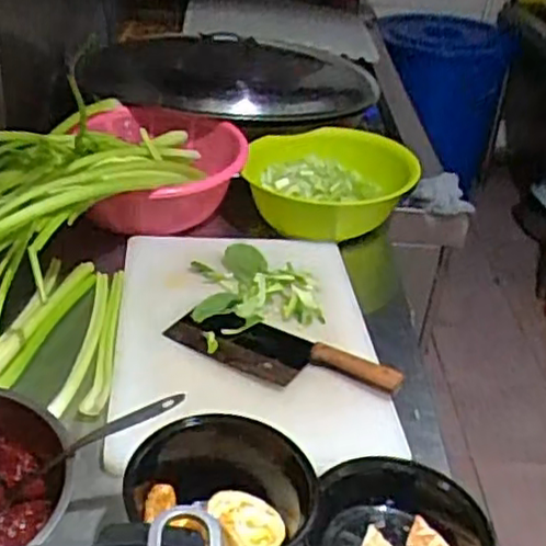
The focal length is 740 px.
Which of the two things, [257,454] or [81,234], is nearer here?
[257,454]

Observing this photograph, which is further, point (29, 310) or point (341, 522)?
point (29, 310)

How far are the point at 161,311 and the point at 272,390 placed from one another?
0.702ft

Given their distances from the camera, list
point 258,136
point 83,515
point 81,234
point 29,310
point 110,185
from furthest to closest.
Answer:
point 258,136, point 81,234, point 110,185, point 29,310, point 83,515

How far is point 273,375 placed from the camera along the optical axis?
91.1 centimetres

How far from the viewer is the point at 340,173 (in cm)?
139.5

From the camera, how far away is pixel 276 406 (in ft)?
2.902

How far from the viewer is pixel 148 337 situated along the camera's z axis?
97.4 cm

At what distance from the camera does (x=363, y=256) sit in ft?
4.548

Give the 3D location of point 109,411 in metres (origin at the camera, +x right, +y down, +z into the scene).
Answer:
(-0.187, 0.158, 0.839)

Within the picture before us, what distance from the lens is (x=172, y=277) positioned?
107.9cm

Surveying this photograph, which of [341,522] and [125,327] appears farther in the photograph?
[125,327]

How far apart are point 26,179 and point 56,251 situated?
0.843 feet

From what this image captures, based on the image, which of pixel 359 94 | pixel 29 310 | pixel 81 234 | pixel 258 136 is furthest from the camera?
pixel 359 94

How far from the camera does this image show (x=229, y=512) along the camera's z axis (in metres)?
0.701

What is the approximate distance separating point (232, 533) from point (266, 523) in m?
0.042

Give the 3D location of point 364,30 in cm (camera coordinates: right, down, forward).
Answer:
(33.8, -90.0, 278.3)

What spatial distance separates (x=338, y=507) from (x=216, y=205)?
2.112 ft

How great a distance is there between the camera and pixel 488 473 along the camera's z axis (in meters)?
1.998

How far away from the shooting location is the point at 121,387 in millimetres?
871

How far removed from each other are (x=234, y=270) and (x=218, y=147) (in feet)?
0.965

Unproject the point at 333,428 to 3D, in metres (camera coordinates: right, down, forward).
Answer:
(0.070, 0.180, 0.872)

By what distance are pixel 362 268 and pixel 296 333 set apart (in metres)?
0.416
